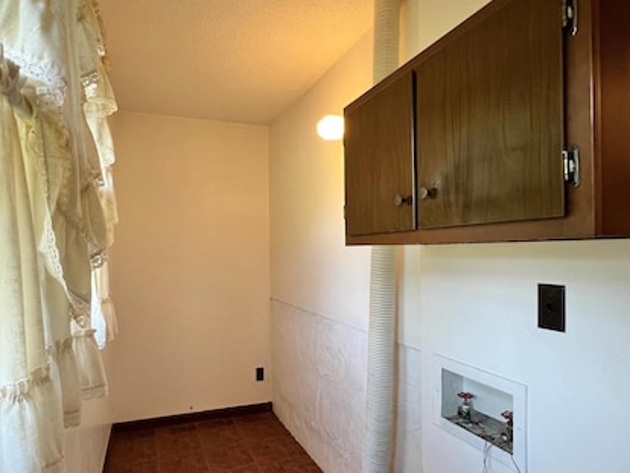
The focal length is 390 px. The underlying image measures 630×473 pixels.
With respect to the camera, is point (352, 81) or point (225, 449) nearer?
point (352, 81)

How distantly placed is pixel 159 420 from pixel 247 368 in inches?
31.3

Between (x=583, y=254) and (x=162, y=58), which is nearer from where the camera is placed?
(x=583, y=254)

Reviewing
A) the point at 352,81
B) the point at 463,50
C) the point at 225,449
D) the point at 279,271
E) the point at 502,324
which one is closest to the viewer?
the point at 463,50

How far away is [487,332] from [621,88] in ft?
2.37

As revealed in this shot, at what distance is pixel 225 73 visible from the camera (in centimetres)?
237

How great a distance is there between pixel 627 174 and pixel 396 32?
128 centimetres

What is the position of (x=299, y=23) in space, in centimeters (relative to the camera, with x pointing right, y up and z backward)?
(-9, 99, -188)

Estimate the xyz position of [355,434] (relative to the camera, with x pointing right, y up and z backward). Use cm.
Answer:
(20, -106, -205)

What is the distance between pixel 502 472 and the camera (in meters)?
1.12

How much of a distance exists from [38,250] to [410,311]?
137cm

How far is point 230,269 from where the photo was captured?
3256 mm

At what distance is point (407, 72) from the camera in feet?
3.74

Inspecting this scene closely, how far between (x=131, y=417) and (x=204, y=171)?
2040mm

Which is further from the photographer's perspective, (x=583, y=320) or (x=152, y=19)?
(x=152, y=19)

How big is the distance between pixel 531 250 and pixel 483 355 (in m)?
0.35

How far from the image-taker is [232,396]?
3.19 m

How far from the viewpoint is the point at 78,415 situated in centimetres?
89

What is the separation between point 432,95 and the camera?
3.42 ft

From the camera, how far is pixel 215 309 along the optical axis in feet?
10.5

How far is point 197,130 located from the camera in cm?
316

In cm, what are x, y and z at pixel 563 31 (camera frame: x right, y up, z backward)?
(42, 35, -73)

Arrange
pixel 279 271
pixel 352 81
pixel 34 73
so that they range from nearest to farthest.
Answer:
pixel 34 73 < pixel 352 81 < pixel 279 271
